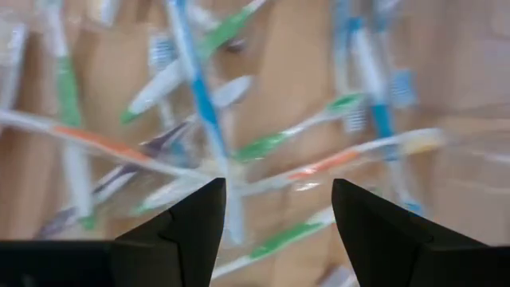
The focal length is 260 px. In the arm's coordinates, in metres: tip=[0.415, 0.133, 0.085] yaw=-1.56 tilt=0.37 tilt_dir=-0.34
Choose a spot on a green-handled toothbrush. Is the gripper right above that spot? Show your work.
Green-handled toothbrush: at (256, 151)
Where the gripper would land: (251, 167)
Gap right in the image ≈ 0.002 m
Gap up in the image ≈ 0.012 m
Image right, in the arm's axes = (cos(yaw), sin(yaw)) = (cos(-1.56), sin(-1.56)) = (0.011, -1.000)
Image up, in the arm's axes = (-sin(yaw), cos(yaw)) = (1.000, 0.011)
Move = gap right × image right + gap up × image up = 0.002 × (0.011, -1.000) + 0.012 × (1.000, 0.011) = (0.012, -0.002) m
Goal = tip + move = (0.415, 0.133) + (0.012, -0.002) = (0.427, 0.131) m
Length of the move = √(0.012² + (-0.002)²) = 0.012 m
Lined up (within 0.02 m)? 0.012 < 0.02, so yes
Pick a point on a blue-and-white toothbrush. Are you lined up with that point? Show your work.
Blue-and-white toothbrush: at (234, 218)
Where the gripper would land: (251, 167)
Gap right in the image ≈ -0.013 m
Gap up in the image ≈ -0.039 m
Image right, in the arm's axes = (cos(yaw), sin(yaw)) = (cos(-1.56), sin(-1.56)) = (0.011, -1.000)
Image up, in the arm's axes = (-sin(yaw), cos(yaw)) = (1.000, 0.011)
Move = gap right × image right + gap up × image up = -0.013 × (0.011, -1.000) + (-0.039) × (1.000, 0.011) = (-0.039, 0.013) m
Goal = tip + move = (0.415, 0.133) + (-0.039, 0.013) = (0.376, 0.146) m
Length of the move = √((-0.039)² + 0.013²) = 0.041 m
Lined up (within 0.02 m)? 0.041 ≥ 0.02, so no
